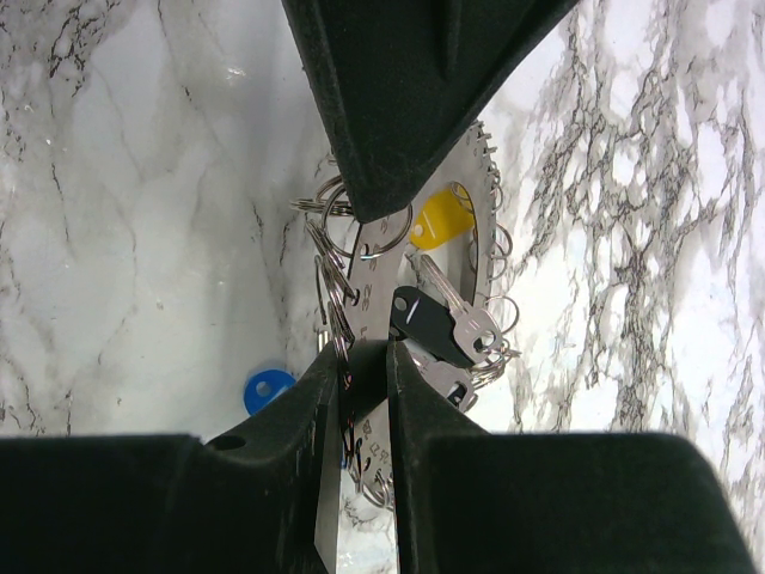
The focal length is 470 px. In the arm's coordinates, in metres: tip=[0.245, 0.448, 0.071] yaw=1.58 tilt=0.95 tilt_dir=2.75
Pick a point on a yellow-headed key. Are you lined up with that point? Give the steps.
Yellow-headed key: pixel (445, 218)
Spot straight below the gripper: (308, 334)
Offset right in the image ~ 0.056 m
Offset up in the image ~ 0.048 m
Image right, in the arm's axes = (cos(yaw), sin(yaw)) = (cos(1.58), sin(1.58)) = (-0.009, 1.000)
Image up, in the arm's axes = (-sin(yaw), cos(yaw)) = (-1.000, -0.009)
Move = offset right * image right + offset up * image up = 0.056 * (-0.009, 1.000) + 0.048 * (-1.000, -0.009) = (-0.049, 0.056) m
New position = tip + move = (0.245, 0.448) + (-0.049, 0.056) = (0.196, 0.504) m
Distance to move = sqrt((-0.049)**2 + 0.056**2) = 0.074 m
Lined up (within 0.02 m)? 0.074 >= 0.02, so no
